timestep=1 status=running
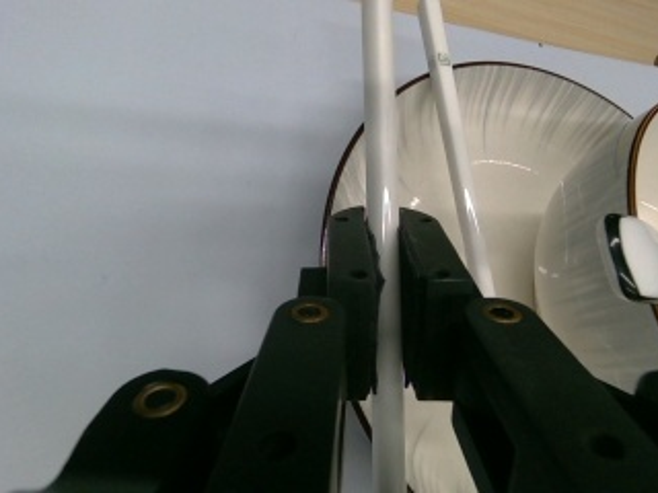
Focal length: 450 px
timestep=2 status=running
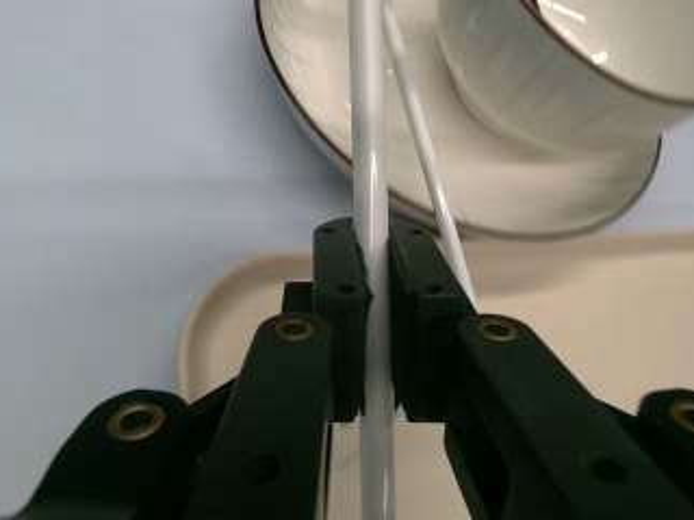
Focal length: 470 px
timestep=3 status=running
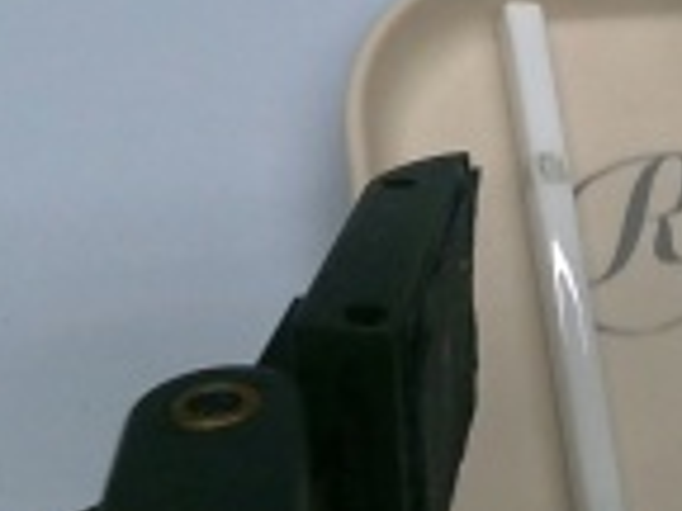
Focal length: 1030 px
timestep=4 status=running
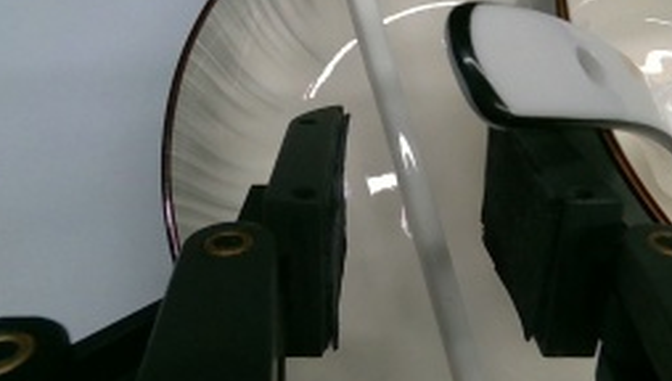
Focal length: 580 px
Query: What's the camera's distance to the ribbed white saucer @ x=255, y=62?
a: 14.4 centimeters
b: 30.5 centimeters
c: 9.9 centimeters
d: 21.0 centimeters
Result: a
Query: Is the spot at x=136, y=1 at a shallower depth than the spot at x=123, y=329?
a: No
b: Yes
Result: a
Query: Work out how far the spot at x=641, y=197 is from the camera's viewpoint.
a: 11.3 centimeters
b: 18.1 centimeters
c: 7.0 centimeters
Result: c
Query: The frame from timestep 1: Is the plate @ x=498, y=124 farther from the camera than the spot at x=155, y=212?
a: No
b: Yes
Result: b
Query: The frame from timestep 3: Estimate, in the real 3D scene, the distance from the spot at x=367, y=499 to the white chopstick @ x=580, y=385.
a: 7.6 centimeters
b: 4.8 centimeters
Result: a
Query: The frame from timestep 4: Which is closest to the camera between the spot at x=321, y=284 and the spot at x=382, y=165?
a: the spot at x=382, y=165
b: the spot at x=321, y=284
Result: b
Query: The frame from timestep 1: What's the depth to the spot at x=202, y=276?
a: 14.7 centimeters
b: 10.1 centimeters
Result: a
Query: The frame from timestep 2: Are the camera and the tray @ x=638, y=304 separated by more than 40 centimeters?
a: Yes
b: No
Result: b
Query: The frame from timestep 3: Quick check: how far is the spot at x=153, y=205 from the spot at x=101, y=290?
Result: 1.6 centimeters
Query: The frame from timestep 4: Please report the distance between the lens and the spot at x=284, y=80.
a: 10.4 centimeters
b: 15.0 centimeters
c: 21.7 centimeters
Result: b
